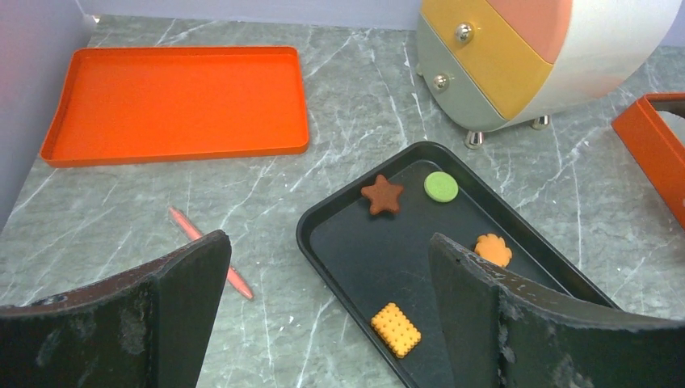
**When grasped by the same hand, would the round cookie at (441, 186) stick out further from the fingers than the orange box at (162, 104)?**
No

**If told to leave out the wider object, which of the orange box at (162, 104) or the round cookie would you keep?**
The round cookie

